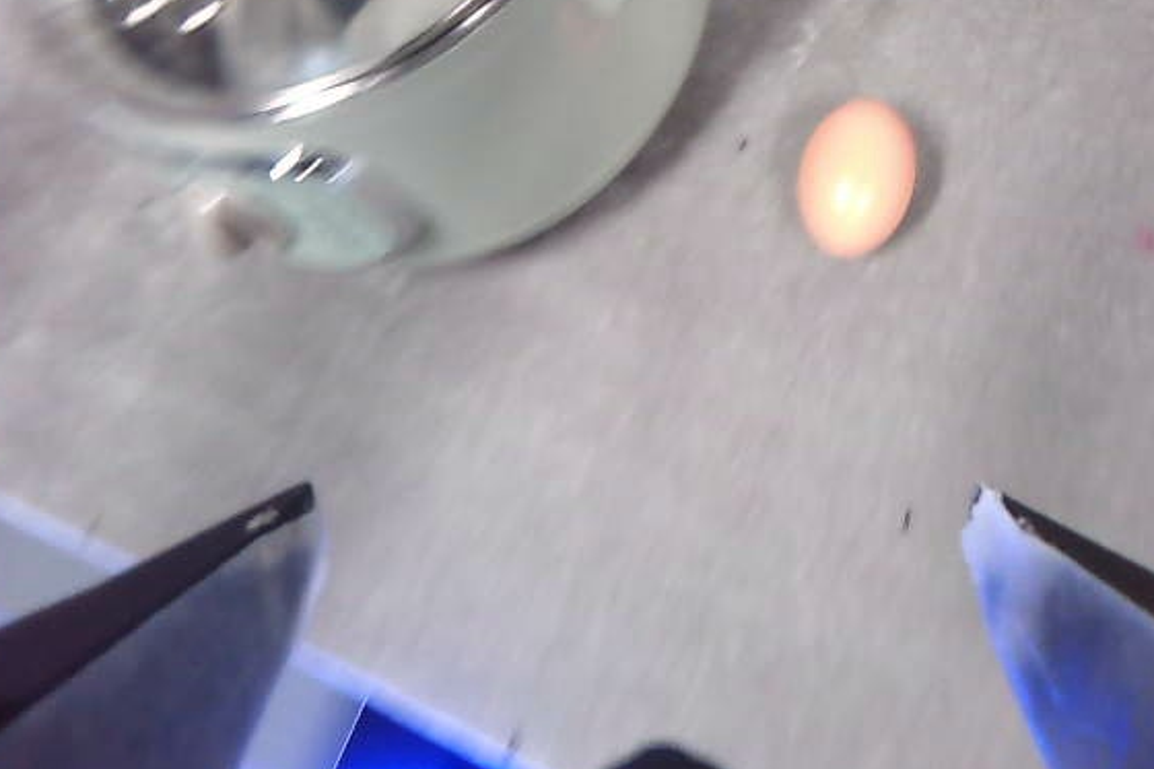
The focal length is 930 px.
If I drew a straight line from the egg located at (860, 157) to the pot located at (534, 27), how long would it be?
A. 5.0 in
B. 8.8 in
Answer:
A
